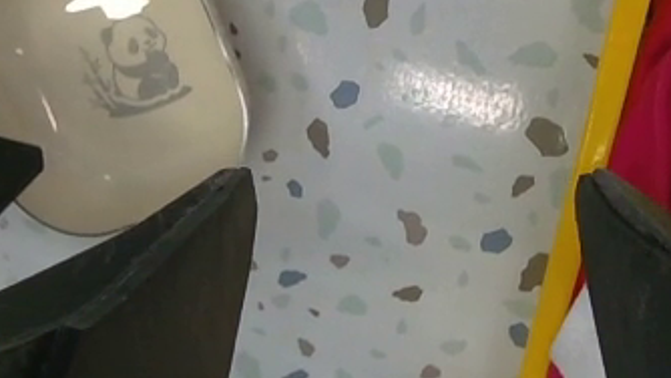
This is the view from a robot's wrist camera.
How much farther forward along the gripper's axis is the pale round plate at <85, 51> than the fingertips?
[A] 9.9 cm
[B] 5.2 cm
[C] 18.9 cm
C
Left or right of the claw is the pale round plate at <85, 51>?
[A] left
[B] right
A
